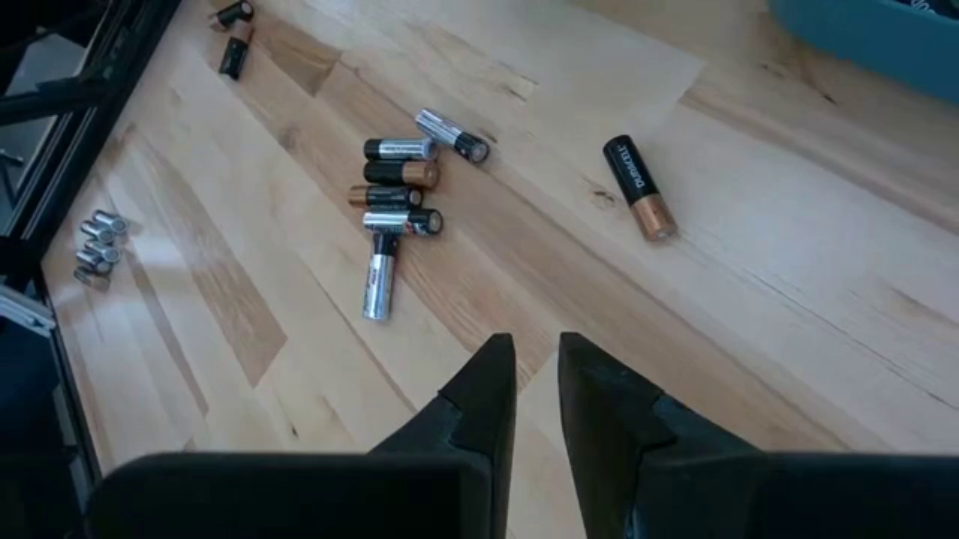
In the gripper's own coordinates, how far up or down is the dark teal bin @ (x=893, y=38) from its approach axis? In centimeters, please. Up 7.2 cm.
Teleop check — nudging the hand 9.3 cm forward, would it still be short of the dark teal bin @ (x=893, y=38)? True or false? False.
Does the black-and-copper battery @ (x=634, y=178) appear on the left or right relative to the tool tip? Right.
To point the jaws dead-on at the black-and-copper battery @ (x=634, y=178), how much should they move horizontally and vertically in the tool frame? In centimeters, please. Right 5.2 cm, then up 2.2 cm.
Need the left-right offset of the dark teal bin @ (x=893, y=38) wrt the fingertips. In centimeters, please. Right 11.4 cm.
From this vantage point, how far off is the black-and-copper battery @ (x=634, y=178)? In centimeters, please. About 20.7 cm.
